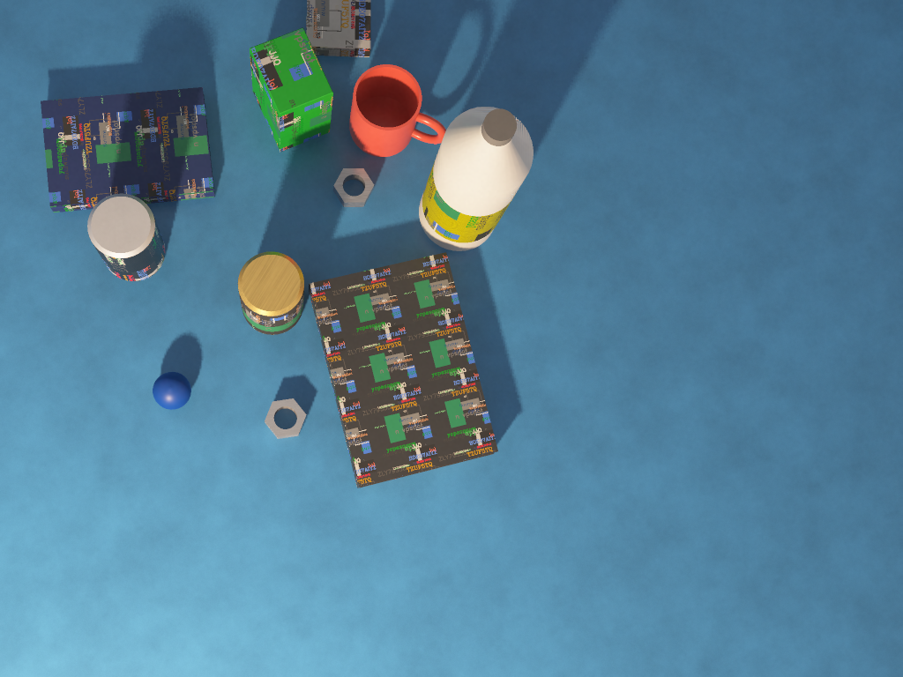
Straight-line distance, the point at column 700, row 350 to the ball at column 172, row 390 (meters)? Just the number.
0.58
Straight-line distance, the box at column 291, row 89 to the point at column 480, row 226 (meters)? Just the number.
0.24
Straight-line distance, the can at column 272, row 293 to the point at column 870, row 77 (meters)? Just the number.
0.76
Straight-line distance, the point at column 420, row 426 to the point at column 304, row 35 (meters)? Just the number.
0.42
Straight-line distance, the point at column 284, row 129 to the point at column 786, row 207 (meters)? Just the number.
0.58
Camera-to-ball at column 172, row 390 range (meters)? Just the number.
1.41
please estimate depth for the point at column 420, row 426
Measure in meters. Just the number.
1.44
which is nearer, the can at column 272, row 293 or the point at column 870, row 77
can at column 272, row 293
